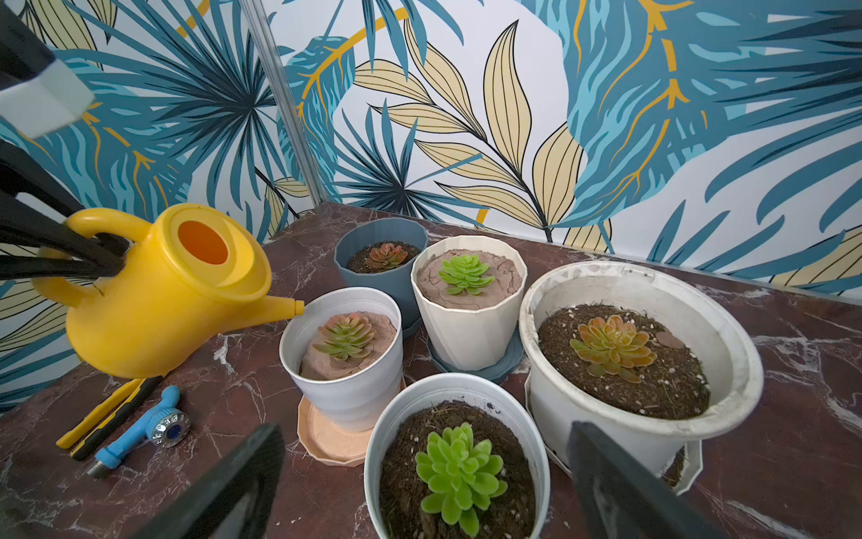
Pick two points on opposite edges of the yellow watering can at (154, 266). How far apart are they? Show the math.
Real span ≈ 11.5 cm
Edges: (131, 214), (193, 352)
Apparent span = √((193 - 131)² + (352 - 214)²) = 151 px
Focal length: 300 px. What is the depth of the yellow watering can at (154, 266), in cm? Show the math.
Distance from the camera = focal length × real span / apparent span = 300 × 11.5 / 151 = 22.8 cm
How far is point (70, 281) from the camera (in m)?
0.23
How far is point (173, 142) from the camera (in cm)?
61.0
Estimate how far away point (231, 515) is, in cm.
7.3
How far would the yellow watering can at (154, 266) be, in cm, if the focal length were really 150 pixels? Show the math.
Distance from the camera = focal length × real span / apparent span = 150 × 11.5 / 151 = 11.4 cm
